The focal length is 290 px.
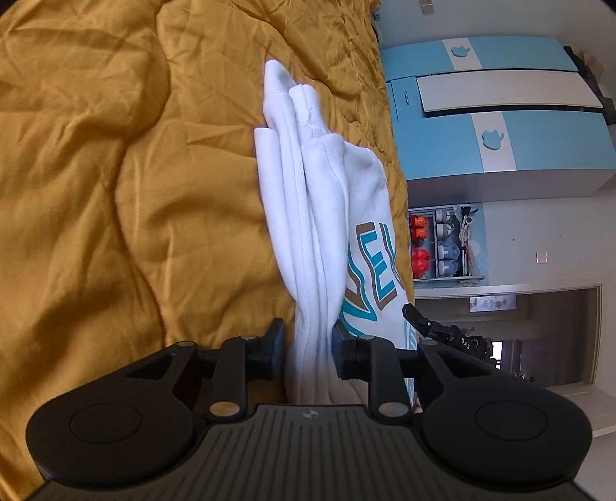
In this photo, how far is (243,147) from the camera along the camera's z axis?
13.8 cm

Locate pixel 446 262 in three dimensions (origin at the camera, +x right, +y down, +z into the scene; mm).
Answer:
(866, 33, 1681)

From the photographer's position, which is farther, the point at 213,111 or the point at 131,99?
the point at 213,111

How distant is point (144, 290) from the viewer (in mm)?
90

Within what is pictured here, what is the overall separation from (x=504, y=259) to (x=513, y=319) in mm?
2034

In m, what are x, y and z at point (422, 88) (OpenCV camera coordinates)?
(0.727, -1.084, 1.521)

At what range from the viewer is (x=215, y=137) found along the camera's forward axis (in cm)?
12.2

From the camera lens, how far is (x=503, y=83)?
1.258 meters

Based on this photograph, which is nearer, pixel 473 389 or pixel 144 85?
pixel 473 389

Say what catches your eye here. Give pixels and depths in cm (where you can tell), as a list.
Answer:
- shelf (443, 242): 171.4 cm
- quilt (115, 192): 8.0 cm
- white garment (308, 216)
- blue wardrobe (496, 112): 128.0 cm

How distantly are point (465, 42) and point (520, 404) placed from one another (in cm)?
234.2

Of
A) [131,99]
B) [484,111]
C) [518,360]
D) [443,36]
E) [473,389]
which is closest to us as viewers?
[473,389]

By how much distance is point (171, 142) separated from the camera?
0.331 feet

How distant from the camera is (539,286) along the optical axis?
4.767ft

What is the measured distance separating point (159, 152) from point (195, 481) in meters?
0.107

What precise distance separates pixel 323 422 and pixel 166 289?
7.3 cm

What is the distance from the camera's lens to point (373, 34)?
28.07 inches

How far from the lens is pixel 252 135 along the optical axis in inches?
5.73
